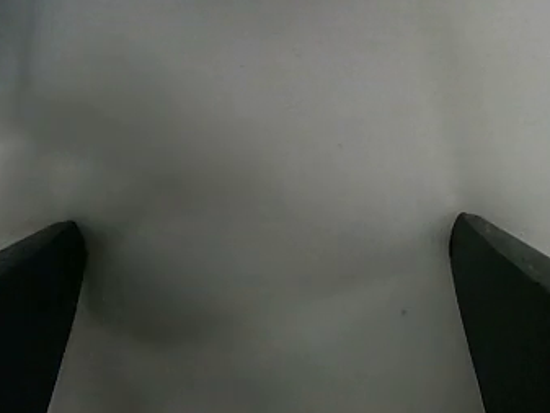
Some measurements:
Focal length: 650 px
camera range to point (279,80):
14.8cm
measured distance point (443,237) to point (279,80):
5.3cm
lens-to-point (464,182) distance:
15.1cm
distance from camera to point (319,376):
15.4cm
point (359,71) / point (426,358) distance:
6.9cm
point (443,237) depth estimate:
15.2cm
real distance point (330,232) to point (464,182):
3.4cm
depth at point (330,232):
15.0cm
